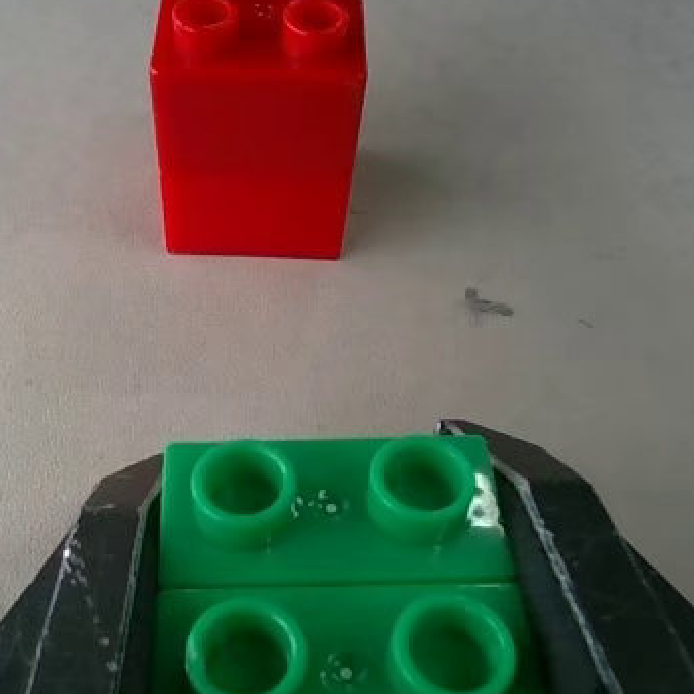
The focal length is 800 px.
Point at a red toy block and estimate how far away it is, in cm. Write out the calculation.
Pixel: (259, 104)
Opposite edges: (152, 99), (363, 99)
Size in the image = 363 − 152 = 211 px
Real size ≈ 3.2 cm
Depth = focal length × real size ÷ size in the image = 800 × 3.2 ÷ 211 = 12.1 cm
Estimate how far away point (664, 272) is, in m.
0.147
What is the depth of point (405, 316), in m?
0.143
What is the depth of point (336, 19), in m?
0.118
